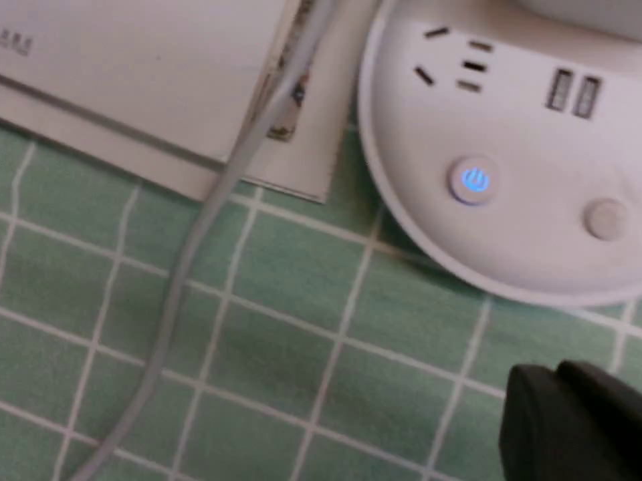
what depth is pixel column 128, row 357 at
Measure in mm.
About 249 mm from the camera.
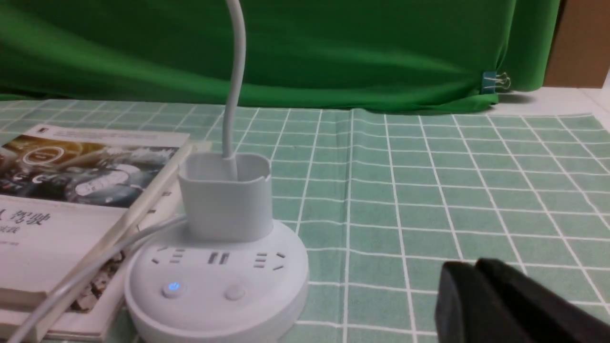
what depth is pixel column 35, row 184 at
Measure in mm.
About 408 mm from the camera.
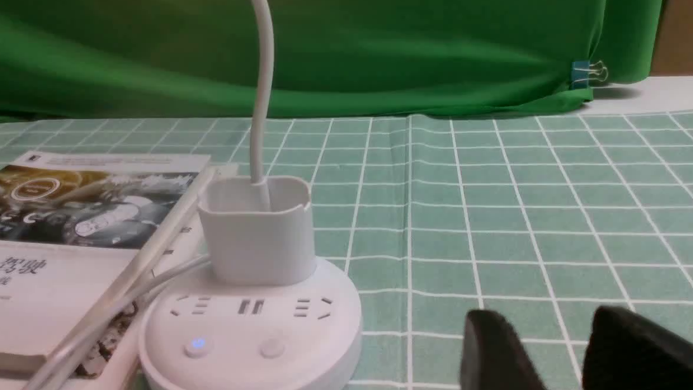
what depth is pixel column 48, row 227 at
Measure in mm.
About 414 mm from the camera.
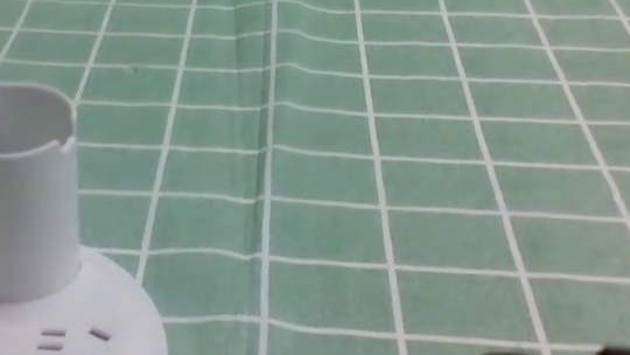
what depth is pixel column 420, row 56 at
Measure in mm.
About 579 mm from the camera.
